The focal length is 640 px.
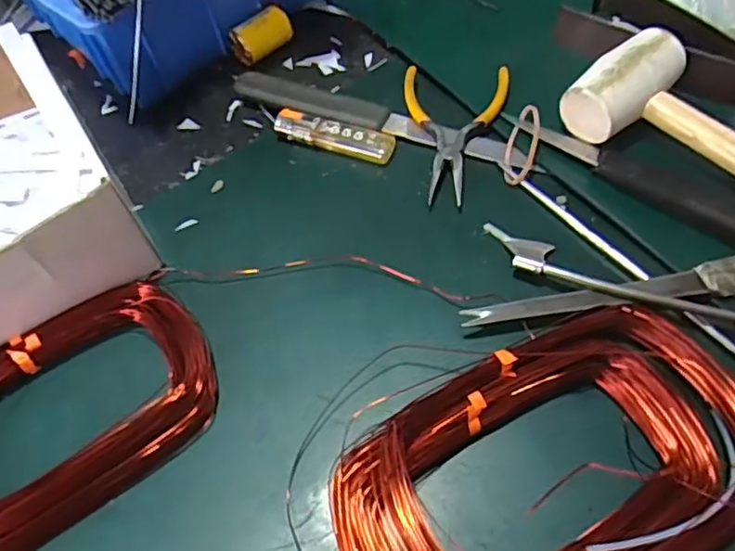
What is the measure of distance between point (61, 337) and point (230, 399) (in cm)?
11.2

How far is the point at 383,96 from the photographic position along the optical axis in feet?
1.546

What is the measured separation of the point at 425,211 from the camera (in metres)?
0.408

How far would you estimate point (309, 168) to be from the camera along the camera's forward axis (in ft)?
1.443

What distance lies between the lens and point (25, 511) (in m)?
0.321

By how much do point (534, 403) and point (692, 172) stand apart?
17.9 cm

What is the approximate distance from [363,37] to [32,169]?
0.270m

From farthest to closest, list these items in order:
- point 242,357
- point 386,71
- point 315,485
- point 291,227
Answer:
point 386,71 > point 291,227 > point 242,357 > point 315,485

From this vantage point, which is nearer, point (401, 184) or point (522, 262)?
point (522, 262)

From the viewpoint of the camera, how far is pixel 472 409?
318mm

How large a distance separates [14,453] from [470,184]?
1.027 ft

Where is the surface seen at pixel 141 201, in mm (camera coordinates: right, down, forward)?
(-158, -52, 444)

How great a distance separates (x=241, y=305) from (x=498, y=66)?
0.252 m

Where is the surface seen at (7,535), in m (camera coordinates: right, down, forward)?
(-0.179, 0.130, 0.317)

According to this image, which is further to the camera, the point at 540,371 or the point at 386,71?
the point at 386,71

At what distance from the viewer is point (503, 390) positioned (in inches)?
12.68

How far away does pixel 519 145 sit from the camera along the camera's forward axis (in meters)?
0.424

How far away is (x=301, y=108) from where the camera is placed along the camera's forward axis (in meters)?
0.455

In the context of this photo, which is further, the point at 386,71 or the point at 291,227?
the point at 386,71

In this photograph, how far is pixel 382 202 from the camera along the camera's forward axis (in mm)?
417

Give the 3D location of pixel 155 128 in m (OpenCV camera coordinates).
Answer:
(-0.160, -0.111, 0.479)

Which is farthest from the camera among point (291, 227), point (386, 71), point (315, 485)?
point (386, 71)

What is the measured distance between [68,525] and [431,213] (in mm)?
269
